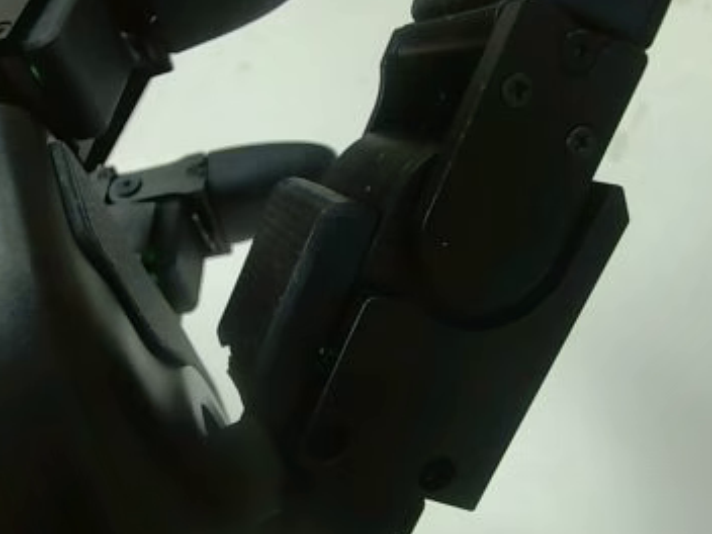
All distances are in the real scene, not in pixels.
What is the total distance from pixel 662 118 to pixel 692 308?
6.2 cm

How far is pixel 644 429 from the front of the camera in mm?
183

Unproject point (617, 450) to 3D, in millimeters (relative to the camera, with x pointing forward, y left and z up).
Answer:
(185, -72, -51)

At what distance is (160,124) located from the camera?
451mm

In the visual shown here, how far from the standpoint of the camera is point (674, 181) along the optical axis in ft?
0.657

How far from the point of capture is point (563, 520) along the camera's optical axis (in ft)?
0.611

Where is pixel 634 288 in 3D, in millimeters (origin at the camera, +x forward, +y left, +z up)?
(197, -81, -6)

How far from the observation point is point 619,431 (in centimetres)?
18.6

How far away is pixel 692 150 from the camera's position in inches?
7.90

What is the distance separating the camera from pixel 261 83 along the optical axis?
37.4 centimetres

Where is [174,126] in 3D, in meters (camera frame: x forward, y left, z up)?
(0.436, 0.135, 0.106)

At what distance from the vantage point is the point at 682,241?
193mm

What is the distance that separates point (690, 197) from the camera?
0.644 feet
